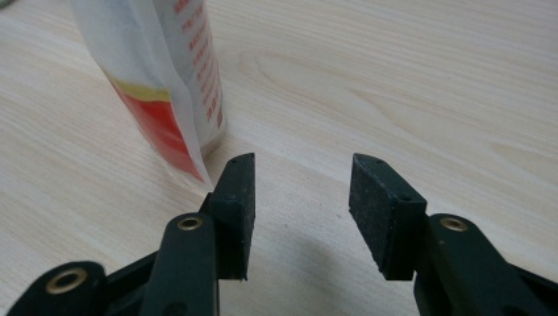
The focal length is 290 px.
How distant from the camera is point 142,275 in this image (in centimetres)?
6.6

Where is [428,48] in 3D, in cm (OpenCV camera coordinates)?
(11.5, -8.4, 21.9)

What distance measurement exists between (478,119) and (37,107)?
10.56 inches

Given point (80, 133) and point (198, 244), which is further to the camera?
point (80, 133)

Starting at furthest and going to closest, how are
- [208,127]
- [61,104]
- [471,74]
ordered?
[471,74] → [61,104] → [208,127]

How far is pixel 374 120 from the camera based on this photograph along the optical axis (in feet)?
0.567

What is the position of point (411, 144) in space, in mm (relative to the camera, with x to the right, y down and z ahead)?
(76, -8, 163)

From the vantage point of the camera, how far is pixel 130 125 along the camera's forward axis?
0.535ft

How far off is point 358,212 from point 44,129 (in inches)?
6.89

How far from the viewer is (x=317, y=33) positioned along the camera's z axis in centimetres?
22.5

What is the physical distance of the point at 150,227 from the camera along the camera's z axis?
12.9 cm

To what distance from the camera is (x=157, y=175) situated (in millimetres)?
145

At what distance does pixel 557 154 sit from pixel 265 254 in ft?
0.573

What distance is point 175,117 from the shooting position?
0.097 metres

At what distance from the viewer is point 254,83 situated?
0.188m

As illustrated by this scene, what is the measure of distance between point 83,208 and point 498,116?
0.785 ft

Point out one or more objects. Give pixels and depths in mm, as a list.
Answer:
- pouch (165, 86): 86 mm

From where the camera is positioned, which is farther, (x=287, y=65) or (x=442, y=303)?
(x=287, y=65)
